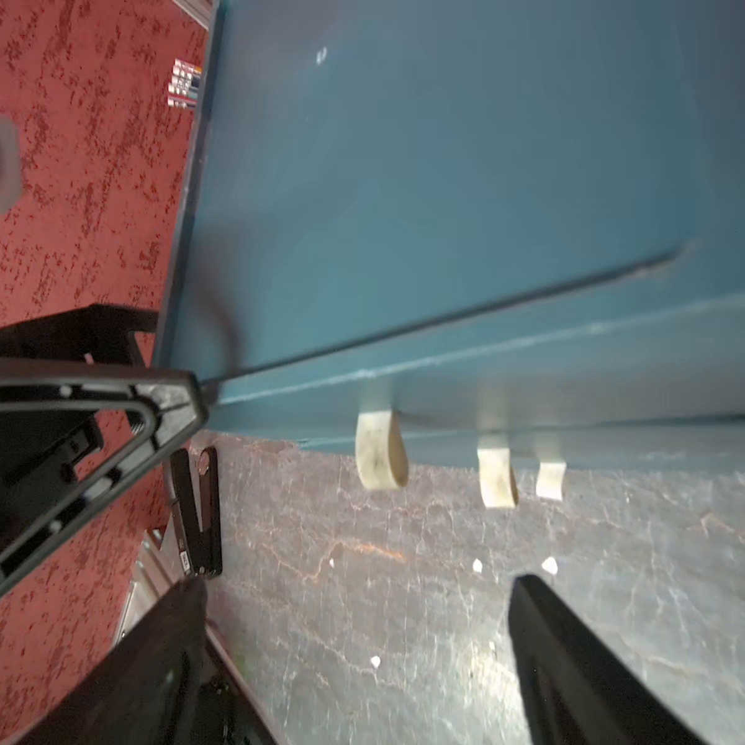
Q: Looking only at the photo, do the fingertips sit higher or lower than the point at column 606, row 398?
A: The fingertips are lower in the photo.
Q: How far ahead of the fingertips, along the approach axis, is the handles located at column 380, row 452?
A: The handles located at column 380, row 452 is 0.9 in ahead.
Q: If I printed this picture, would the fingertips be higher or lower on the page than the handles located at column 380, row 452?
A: In the picture, the fingertips appear lower than the handles located at column 380, row 452.
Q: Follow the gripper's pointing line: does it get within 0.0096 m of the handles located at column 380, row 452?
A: No
